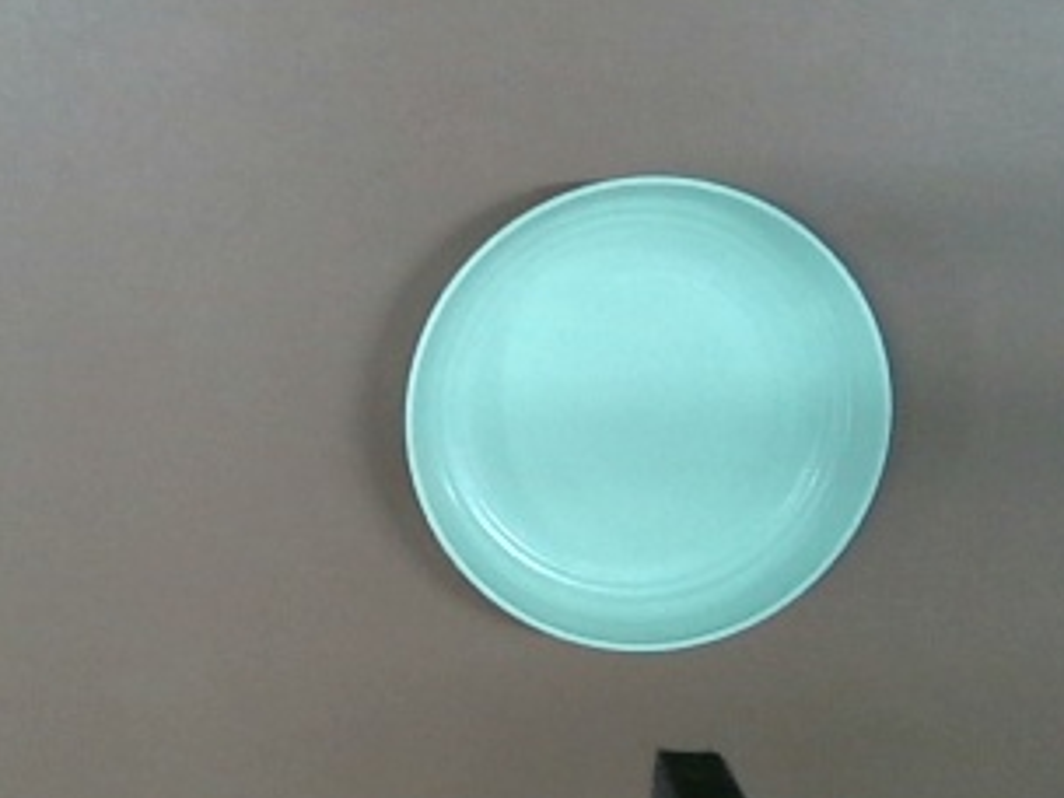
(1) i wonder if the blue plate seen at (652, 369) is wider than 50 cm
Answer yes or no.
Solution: No
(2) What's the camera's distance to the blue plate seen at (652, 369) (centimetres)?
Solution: The camera is 57.4 cm from the blue plate seen at (652, 369).
